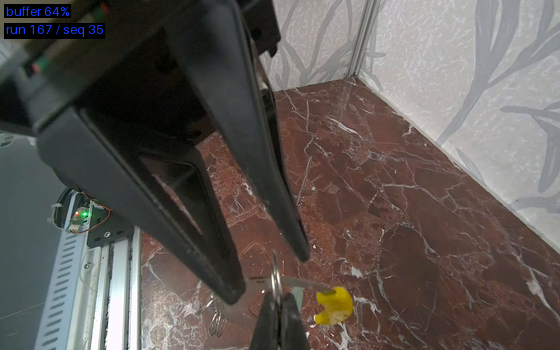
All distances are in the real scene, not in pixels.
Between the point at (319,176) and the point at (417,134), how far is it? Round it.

Approximately 32 cm

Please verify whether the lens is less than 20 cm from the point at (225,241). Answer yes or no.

Yes

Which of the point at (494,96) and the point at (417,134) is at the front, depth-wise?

The point at (494,96)

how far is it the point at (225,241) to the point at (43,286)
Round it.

Approximately 44 cm

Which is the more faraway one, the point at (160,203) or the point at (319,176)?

The point at (319,176)

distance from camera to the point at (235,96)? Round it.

Approximately 6 cm

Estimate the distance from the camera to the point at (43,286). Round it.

Approximately 34 cm

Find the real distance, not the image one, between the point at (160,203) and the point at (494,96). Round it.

Approximately 66 cm

